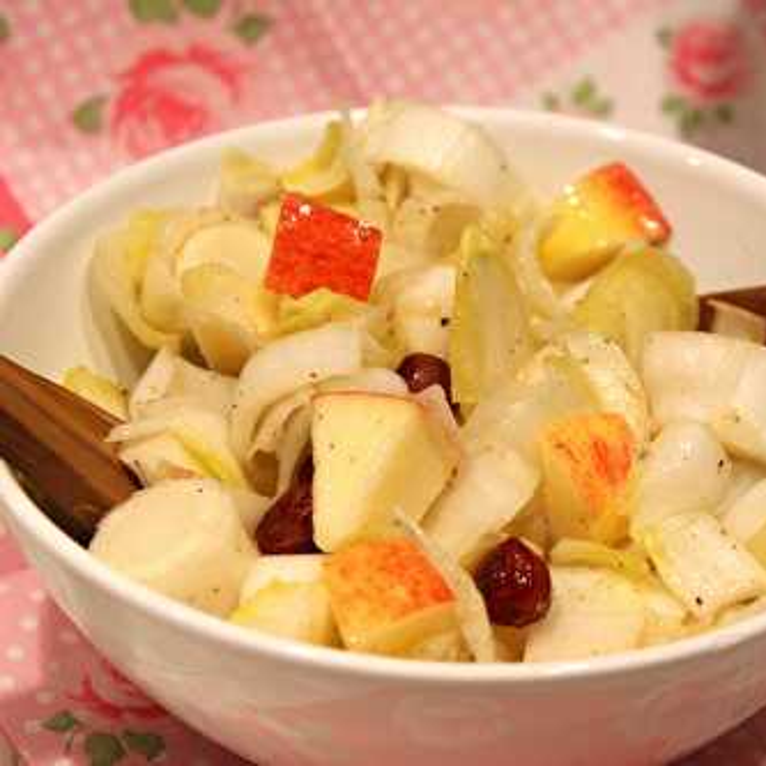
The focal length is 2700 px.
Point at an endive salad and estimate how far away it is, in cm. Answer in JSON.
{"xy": [445, 412], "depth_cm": 48.9}
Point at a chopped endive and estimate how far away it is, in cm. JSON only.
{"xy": [486, 320], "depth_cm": 52.1}
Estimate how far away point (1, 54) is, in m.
0.711
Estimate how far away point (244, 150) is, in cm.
57.6
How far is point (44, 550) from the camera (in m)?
0.459
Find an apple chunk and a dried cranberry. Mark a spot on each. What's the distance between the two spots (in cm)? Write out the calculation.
Apple chunk: pixel (373, 465), depth ≈ 47.3 cm
Dried cranberry: pixel (290, 518), depth ≈ 48.0 cm
Difference across the image ≈ 1.8 cm
Depth difference = 48.0 - 47.3 = 0.7 cm
Distance = sqrt(difference across the image^2 + depth difference^2) = sqrt(1.8^2 + 0.7^2) = 1.9 cm
